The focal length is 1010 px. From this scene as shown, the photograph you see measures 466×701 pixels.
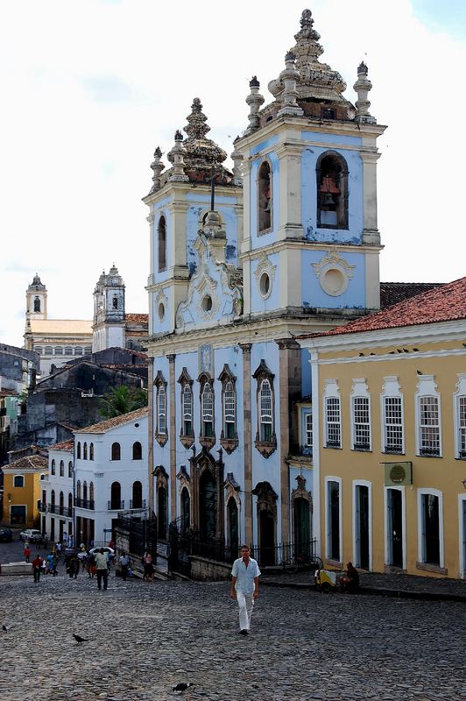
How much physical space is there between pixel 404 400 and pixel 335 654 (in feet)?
34.0

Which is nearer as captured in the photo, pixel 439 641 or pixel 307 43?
pixel 439 641

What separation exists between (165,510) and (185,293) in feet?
27.2

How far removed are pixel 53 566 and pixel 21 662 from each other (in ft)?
85.1

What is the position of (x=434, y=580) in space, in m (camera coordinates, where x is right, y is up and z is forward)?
(4.09, -4.66, 20.36)

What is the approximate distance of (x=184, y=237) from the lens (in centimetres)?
3772

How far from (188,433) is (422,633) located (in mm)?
22169

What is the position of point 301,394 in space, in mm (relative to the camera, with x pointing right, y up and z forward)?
(1950, -1254, 28500)

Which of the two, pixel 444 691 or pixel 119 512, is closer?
pixel 444 691

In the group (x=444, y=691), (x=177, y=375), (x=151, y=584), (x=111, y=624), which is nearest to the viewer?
(x=444, y=691)

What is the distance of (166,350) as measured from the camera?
37.8 meters

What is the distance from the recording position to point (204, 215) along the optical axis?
37969 millimetres

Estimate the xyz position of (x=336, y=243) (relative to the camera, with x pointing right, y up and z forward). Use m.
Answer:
(3.06, 3.17, 29.66)

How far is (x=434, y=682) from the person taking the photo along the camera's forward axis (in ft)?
35.7

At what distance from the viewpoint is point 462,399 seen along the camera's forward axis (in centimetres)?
2058

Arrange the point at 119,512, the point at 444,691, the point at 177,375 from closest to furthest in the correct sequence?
the point at 444,691
the point at 177,375
the point at 119,512

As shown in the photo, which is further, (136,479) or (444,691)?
(136,479)

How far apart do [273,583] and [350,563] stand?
3616mm

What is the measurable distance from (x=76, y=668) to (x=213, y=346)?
21.8 meters

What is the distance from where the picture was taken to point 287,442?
2842cm

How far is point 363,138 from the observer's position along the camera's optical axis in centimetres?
3028

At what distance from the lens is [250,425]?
30594mm

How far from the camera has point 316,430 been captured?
25.8m
